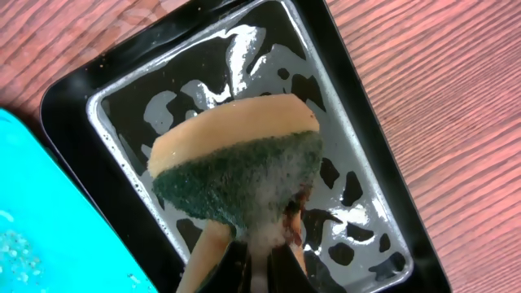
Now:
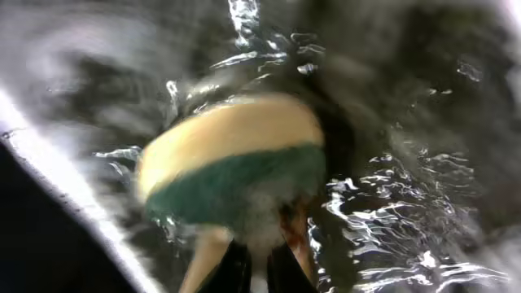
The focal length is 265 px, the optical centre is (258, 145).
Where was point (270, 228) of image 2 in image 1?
moved
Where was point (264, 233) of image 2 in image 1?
moved
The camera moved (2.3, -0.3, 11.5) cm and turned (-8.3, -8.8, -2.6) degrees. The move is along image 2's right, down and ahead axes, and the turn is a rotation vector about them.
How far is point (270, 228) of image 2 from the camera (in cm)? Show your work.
Match in image 1: it moved, so can't triangulate
Estimated depth ≈ 9.1 cm
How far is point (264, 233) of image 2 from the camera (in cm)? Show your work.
Match in image 1: it moved, so can't triangulate
Estimated depth ≈ 8.9 cm
